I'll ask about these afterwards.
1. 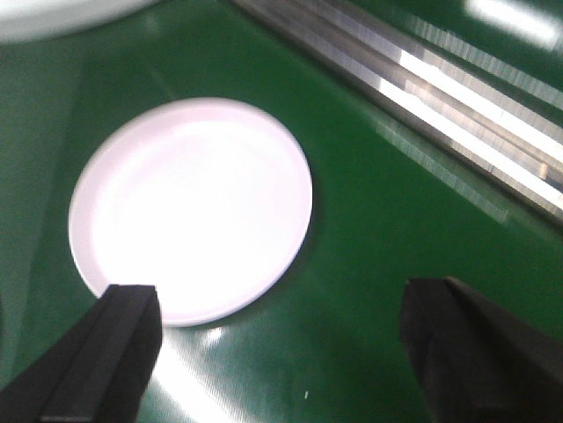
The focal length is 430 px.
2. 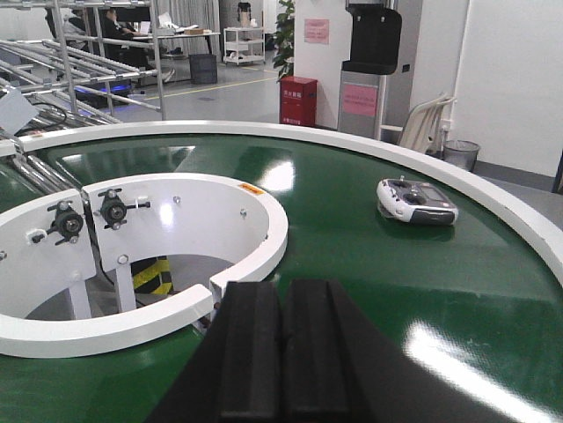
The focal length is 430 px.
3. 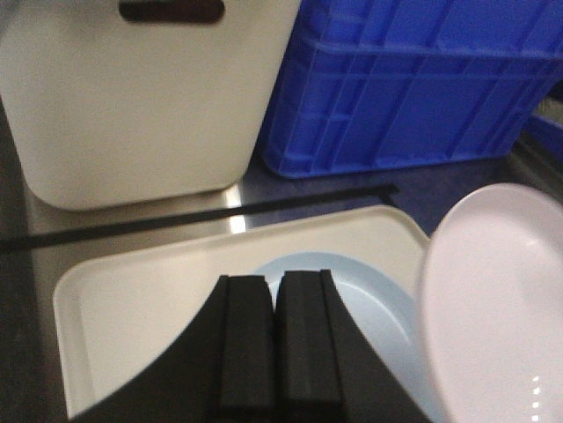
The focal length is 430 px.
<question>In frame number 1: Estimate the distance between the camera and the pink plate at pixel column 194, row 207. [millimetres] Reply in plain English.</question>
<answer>345 mm or so.</answer>
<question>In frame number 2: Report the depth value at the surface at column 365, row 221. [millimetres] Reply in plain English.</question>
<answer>It's 966 mm away.</answer>
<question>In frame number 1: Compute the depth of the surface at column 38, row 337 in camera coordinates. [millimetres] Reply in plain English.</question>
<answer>Roughly 317 mm.</answer>
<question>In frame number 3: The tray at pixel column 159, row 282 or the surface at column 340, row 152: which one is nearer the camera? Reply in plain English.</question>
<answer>The nearer one is the tray at pixel column 159, row 282.</answer>
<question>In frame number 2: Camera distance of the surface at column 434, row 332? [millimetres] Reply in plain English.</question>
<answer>I'd estimate 651 mm.</answer>
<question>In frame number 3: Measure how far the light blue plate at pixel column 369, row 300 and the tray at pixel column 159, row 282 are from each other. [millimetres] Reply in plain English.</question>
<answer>Straight line: 192 mm.</answer>
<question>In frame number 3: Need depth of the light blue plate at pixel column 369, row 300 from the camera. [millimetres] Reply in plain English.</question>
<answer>It's about 406 mm away.</answer>
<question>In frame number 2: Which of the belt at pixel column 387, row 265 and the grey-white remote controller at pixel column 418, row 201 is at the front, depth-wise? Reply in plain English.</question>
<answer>It's the belt.</answer>
